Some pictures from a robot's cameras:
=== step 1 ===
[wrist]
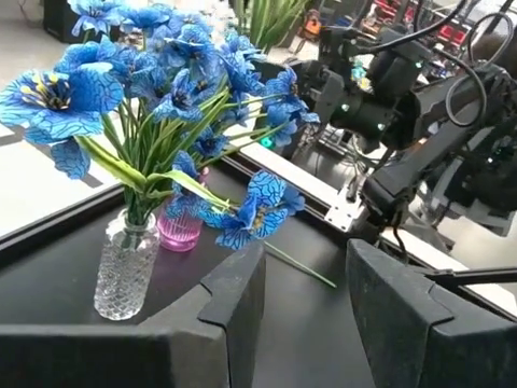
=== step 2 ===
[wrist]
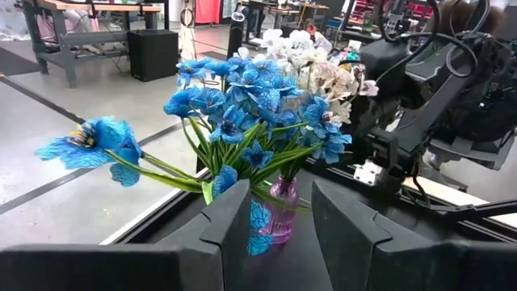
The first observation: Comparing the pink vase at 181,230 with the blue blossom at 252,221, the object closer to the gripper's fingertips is the blue blossom.
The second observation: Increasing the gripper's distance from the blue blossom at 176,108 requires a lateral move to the right.
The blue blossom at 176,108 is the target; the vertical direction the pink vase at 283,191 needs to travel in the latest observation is up.
